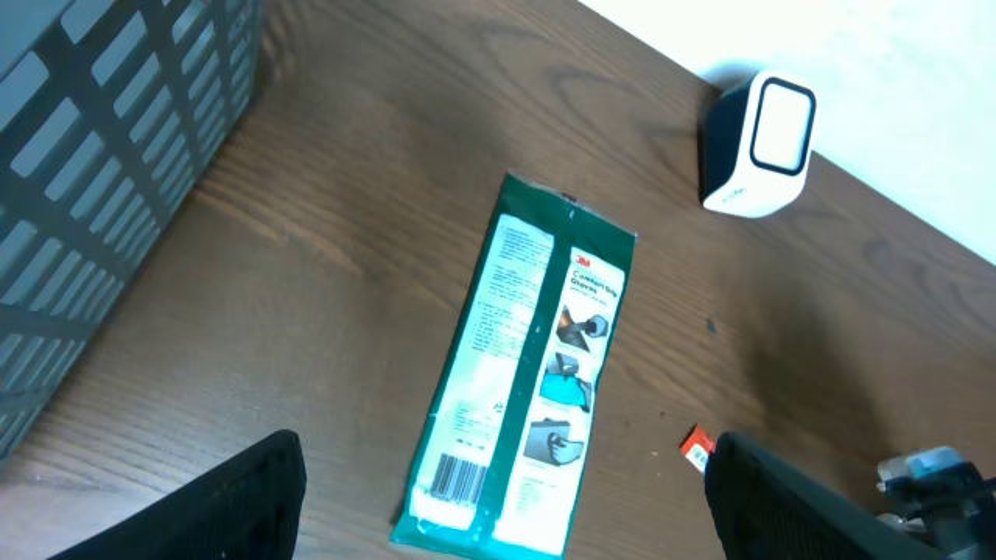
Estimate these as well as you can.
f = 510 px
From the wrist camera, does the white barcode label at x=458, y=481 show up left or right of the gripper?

left

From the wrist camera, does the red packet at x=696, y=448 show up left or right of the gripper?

right

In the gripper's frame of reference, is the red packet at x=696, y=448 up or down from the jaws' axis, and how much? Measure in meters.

0.269 m down

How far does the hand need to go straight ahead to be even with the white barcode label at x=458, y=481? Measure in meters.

0.194 m

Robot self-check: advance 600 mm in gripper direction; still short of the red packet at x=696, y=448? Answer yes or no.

no

